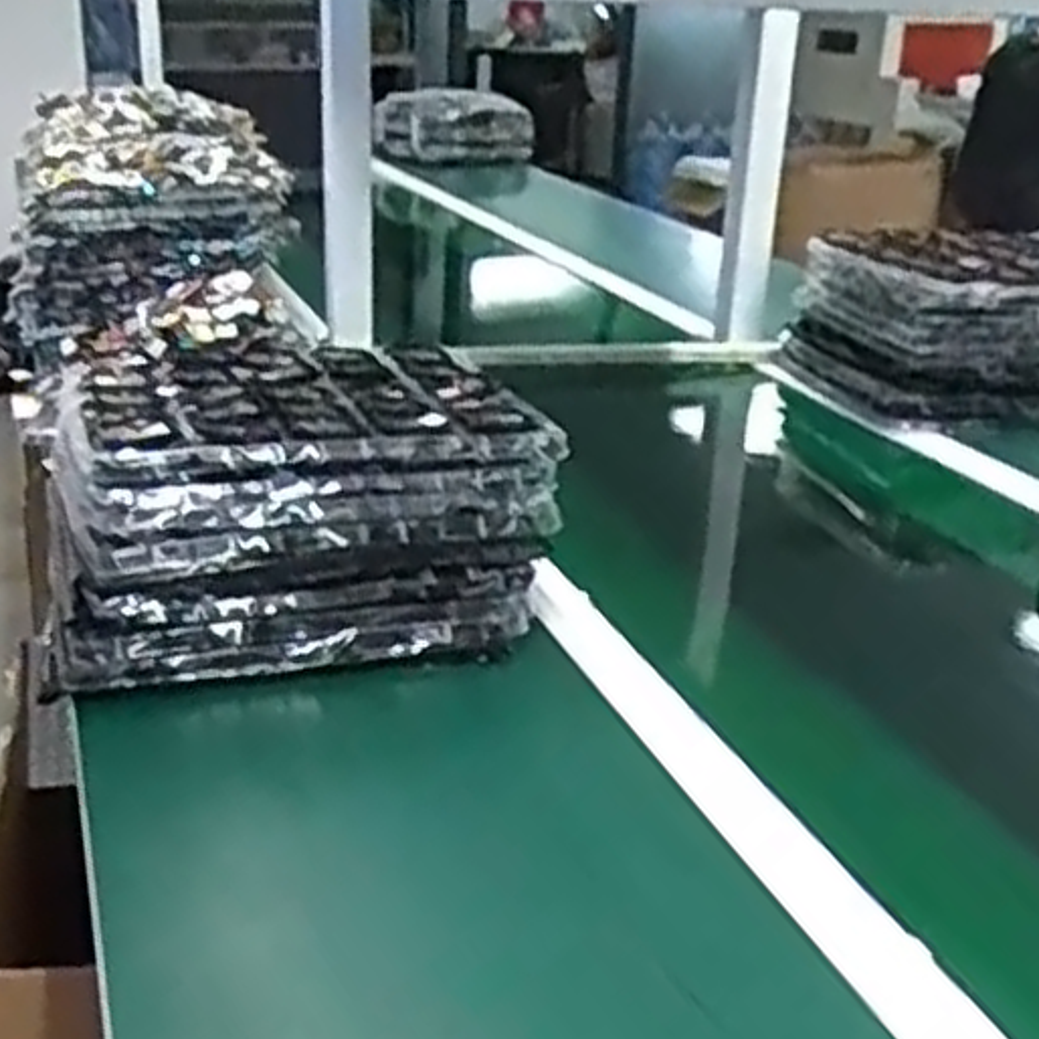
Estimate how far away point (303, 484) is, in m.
0.826
